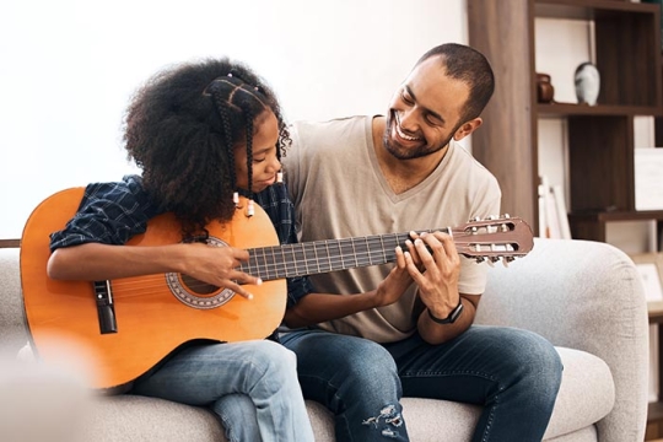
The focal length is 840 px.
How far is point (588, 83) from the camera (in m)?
2.992
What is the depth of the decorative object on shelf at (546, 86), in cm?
281.8
